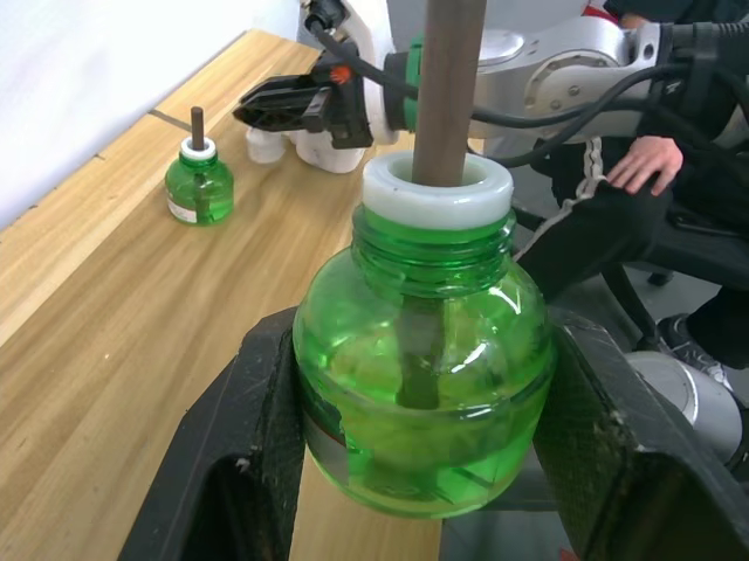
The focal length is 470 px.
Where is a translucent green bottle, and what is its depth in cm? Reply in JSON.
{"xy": [425, 350], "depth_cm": 6.8}
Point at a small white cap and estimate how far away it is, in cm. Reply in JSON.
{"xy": [480, 203], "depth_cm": 6.2}
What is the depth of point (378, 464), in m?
0.072
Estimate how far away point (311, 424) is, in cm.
7.6
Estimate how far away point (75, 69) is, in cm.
30.0
